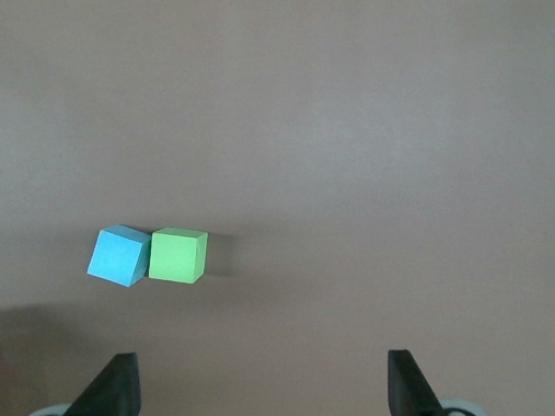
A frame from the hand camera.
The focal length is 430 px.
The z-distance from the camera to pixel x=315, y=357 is 62 cm.
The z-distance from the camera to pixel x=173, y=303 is 62 cm.
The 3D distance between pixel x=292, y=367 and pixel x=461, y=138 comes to 41 cm.
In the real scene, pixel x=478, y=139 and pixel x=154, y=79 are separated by 47 cm, point to point.
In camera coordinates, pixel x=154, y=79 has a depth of 60 cm.
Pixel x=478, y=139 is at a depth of 59 cm.
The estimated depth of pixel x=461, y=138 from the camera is 59 cm.
